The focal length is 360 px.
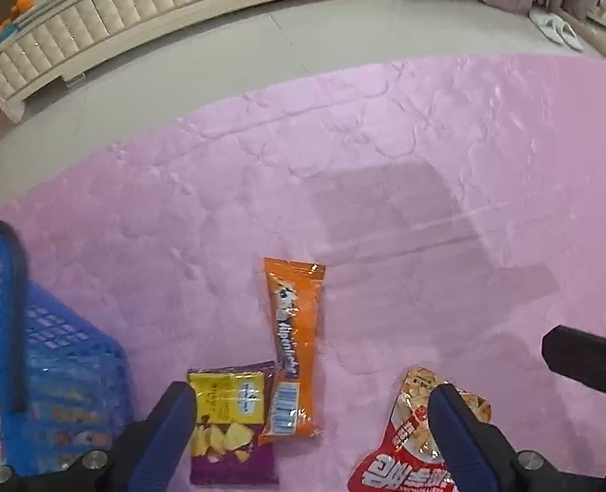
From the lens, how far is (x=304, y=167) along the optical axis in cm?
27.2

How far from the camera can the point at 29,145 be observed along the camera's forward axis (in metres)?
1.05

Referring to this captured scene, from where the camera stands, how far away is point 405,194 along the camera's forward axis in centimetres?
25.4

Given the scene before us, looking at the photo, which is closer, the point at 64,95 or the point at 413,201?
the point at 413,201

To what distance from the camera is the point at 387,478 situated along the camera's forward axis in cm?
17.0

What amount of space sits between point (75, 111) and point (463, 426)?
1450 millimetres

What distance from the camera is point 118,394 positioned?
199 mm

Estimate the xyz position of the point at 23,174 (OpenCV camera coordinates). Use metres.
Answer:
(-0.986, -0.287, 0.987)

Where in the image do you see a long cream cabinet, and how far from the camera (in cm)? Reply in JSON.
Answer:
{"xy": [138, 12], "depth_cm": 104.1}

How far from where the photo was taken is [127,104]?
104.1cm

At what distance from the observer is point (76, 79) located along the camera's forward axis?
1162mm

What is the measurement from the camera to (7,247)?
0.383 ft

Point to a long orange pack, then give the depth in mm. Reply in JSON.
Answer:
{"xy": [295, 347], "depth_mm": 189}

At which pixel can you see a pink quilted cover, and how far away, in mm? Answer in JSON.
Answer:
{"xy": [421, 159], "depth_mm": 267}

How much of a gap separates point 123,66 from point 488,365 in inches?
58.37

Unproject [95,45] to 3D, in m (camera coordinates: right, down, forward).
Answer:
(-0.789, -0.802, 1.070)

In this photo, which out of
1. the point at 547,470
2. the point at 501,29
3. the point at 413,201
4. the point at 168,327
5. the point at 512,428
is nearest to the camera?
the point at 547,470

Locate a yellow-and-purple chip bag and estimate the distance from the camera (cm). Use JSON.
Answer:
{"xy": [233, 424], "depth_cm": 18.5}

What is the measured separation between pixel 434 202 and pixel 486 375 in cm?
12.5

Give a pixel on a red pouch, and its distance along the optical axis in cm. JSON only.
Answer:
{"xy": [407, 459], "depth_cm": 17.4}

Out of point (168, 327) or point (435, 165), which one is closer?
point (168, 327)

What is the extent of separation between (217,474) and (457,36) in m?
1.41
